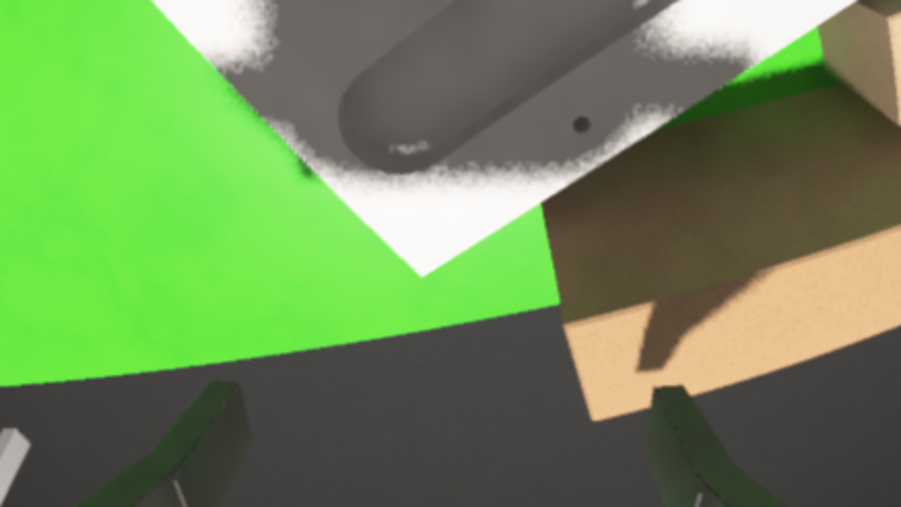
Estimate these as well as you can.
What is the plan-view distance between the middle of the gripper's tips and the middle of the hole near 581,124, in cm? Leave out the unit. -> 5.2
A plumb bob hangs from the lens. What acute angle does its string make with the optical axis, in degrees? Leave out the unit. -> 37
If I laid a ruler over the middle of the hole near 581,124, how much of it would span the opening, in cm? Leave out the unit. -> 0.4
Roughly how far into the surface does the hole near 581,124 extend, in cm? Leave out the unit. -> 0.4
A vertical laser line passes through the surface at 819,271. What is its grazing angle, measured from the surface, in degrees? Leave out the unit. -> 90
